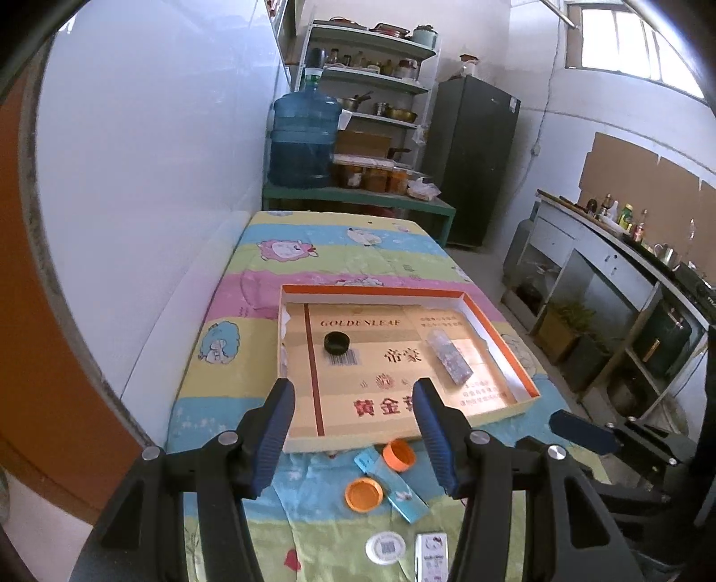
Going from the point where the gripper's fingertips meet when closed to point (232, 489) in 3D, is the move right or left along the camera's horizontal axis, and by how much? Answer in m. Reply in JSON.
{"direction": "left", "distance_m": 0.032}

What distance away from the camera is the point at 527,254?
54.13 inches

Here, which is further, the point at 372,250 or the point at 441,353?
the point at 372,250

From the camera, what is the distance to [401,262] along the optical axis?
1.876 feet

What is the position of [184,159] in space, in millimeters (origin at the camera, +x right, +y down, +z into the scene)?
(-190, -172, 229)

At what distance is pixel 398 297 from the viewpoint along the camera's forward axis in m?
0.423

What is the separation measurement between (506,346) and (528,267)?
1.392 meters

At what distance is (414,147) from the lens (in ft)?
6.110

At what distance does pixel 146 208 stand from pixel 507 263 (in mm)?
2030

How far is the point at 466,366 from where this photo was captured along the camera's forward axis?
0.314 m

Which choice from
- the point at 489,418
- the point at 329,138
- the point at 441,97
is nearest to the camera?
the point at 489,418

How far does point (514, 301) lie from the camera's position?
1491 millimetres

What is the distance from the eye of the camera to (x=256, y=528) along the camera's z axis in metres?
0.156

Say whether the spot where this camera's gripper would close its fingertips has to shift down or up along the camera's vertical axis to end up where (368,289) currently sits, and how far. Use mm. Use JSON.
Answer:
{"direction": "up", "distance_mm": 68}

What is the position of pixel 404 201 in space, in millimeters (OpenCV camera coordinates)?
(204, -456, 1050)

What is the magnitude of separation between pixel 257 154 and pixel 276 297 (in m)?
0.584

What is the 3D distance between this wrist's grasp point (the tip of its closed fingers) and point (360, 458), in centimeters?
12.9

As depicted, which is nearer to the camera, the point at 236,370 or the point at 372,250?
the point at 236,370

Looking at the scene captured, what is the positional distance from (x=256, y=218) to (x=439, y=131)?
182.7cm

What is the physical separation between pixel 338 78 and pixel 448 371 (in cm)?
230.6

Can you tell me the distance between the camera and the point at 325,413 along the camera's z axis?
0.259 m

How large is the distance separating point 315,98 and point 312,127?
0.391 feet

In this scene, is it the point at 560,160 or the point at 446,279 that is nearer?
the point at 446,279

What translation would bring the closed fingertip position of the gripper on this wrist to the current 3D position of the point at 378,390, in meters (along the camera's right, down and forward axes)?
(0.026, 0.049, 0.160)

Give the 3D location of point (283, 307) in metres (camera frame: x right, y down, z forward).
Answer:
(-0.097, -0.007, 0.371)

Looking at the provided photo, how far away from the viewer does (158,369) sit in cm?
21.0

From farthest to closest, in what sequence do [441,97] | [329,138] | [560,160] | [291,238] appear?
[441,97], [560,160], [329,138], [291,238]
